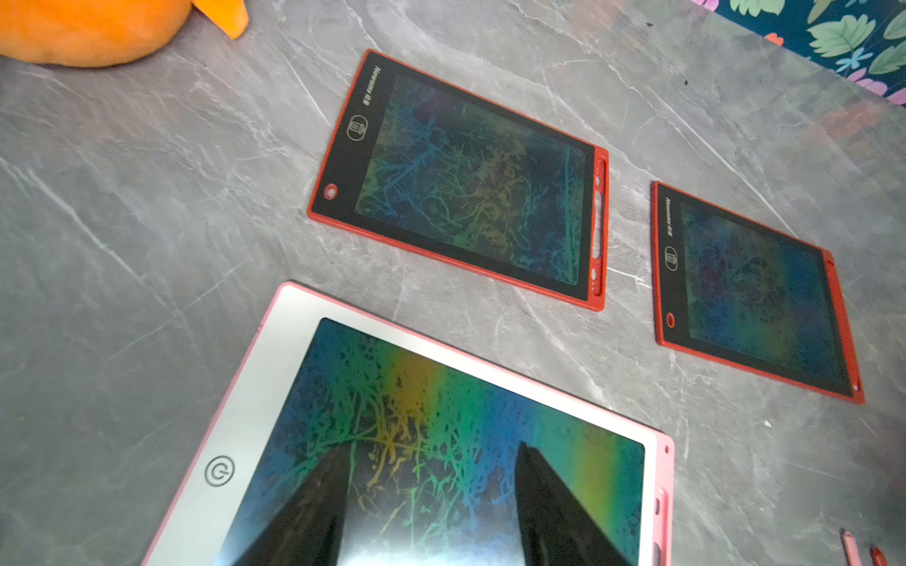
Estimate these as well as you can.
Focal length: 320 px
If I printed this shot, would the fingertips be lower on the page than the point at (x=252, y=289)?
Yes.
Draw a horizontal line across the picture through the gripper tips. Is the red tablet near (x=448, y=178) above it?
Yes.
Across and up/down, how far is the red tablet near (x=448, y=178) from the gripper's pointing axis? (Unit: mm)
3mm right, 47mm up.
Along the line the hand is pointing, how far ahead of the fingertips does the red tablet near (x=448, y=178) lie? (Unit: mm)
182mm.
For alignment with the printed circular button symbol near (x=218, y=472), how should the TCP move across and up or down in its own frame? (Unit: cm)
11.2cm left, 6.2cm down.
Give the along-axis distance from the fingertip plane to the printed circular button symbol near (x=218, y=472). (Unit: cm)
3.8cm.
